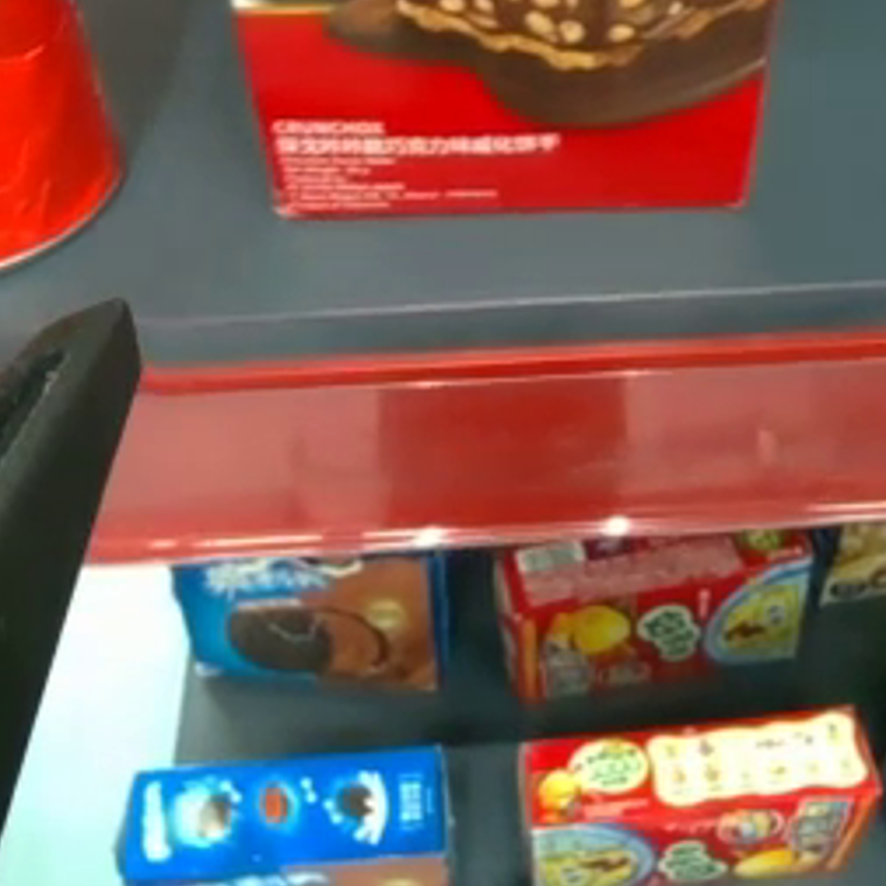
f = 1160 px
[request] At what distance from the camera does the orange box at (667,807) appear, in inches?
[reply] 18.4
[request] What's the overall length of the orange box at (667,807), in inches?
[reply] 5.7
